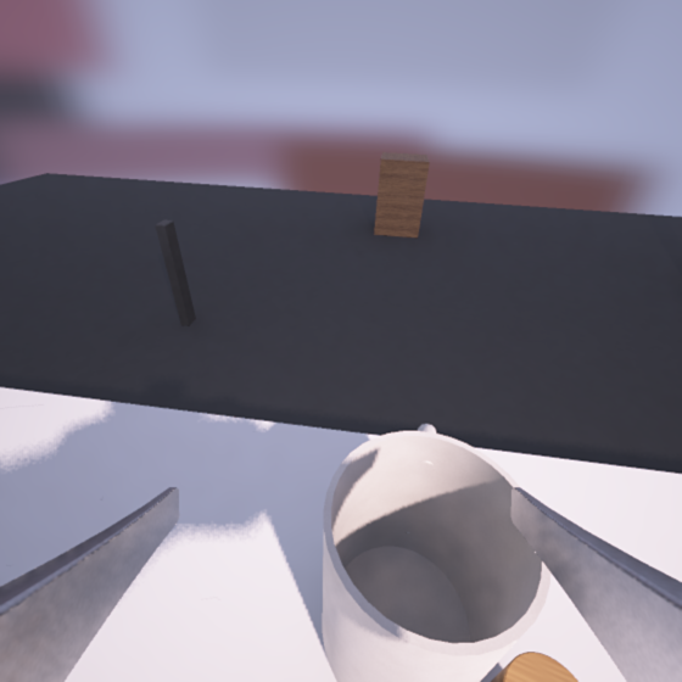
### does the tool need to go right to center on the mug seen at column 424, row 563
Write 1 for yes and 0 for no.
1

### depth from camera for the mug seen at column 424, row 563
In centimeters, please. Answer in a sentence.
From the viewpoint of this photo, the mug seen at column 424, row 563 is 23.4 centimeters away.

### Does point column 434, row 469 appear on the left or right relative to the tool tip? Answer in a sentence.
In this image, point column 434, row 469 sits on the gripper's right.

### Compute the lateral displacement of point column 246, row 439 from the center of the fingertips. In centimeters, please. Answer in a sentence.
With respect to the gripper tips, the lateral displacement of point column 246, row 439 is 8.5 centimeters to the left.

